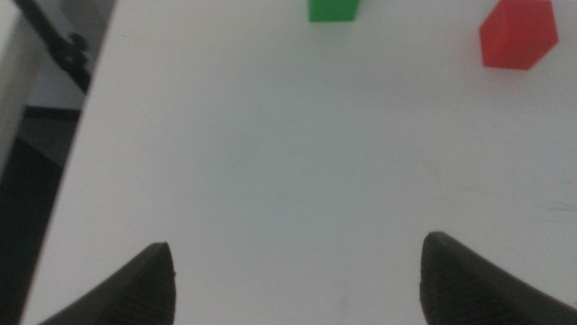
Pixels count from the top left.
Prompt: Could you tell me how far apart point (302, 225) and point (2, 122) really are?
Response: 33.6 centimeters.

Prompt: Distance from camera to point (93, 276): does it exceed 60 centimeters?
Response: No.

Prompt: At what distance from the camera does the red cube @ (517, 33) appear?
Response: 38.7 centimeters.

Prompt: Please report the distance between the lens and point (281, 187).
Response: 38.0 centimeters.

